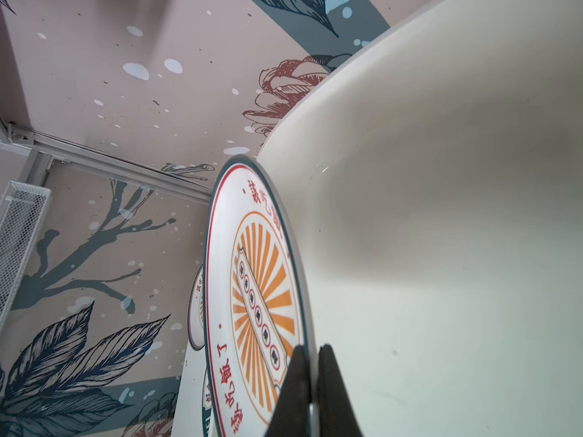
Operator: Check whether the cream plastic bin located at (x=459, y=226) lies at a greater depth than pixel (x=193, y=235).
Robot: no
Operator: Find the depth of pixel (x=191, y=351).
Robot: 61.0 centimetres
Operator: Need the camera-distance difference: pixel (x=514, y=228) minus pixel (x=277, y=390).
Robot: 3.2 centimetres
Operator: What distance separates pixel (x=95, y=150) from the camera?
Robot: 61.5 centimetres
